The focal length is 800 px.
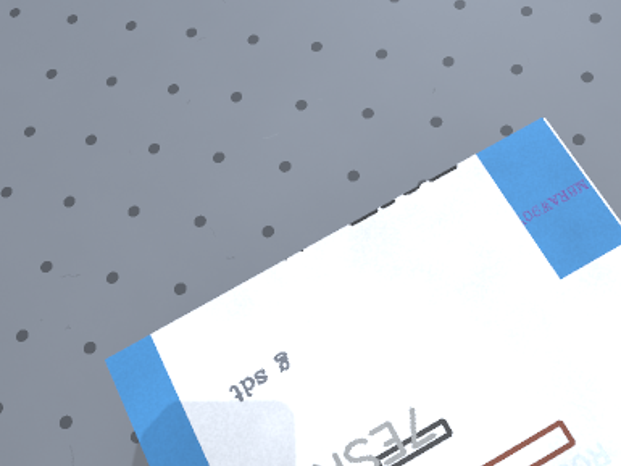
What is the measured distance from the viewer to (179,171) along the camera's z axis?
269 mm

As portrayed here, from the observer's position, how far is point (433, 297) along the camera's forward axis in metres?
0.21

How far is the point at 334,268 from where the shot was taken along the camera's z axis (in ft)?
0.71

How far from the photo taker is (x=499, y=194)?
0.22 meters

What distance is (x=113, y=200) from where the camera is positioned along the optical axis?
0.887 feet

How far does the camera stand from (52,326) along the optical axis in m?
0.26

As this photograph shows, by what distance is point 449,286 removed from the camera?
0.687 ft

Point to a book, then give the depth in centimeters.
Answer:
(523, 445), 19.1 centimeters
